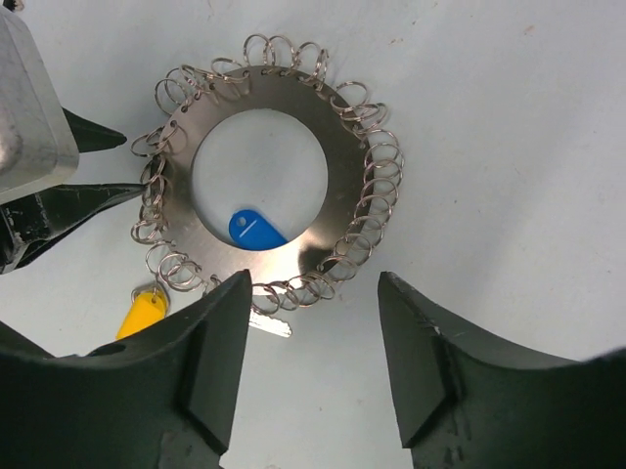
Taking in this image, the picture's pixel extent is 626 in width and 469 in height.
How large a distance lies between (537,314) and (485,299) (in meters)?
0.030

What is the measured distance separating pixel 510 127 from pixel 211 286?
0.206 metres

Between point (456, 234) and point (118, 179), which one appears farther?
point (118, 179)

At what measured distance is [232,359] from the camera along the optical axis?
117mm

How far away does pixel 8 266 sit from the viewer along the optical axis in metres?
0.166

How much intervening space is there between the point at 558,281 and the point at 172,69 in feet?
0.891

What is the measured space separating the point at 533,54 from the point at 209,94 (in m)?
0.196

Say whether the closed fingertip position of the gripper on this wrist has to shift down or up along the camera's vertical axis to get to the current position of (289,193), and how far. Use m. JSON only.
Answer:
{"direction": "up", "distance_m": 0.044}

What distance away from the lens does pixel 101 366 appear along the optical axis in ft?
0.189

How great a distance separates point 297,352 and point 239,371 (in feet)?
0.376

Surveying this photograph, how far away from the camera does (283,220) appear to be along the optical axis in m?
0.239

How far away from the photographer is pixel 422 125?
0.749 feet

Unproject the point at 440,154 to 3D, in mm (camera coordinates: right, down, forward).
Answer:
(73, -49, 227)

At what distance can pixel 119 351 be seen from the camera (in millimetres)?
75

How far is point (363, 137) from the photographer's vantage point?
231mm

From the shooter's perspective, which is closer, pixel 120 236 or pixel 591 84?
pixel 591 84

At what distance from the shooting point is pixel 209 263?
244 mm

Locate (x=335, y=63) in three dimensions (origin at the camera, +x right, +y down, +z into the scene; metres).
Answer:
(0.011, -0.107, 0.234)

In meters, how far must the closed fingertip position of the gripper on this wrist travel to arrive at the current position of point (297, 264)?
0.087

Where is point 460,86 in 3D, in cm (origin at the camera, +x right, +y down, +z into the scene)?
(8.5, -8.9, 22.5)

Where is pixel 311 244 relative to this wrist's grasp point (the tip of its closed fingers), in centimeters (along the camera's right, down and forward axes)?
(-0.2, -1.2, 8.5)

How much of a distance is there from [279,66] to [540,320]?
21.9cm

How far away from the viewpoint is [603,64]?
0.216m

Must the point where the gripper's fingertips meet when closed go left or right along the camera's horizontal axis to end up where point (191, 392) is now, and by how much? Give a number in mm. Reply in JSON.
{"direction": "left", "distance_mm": 25}
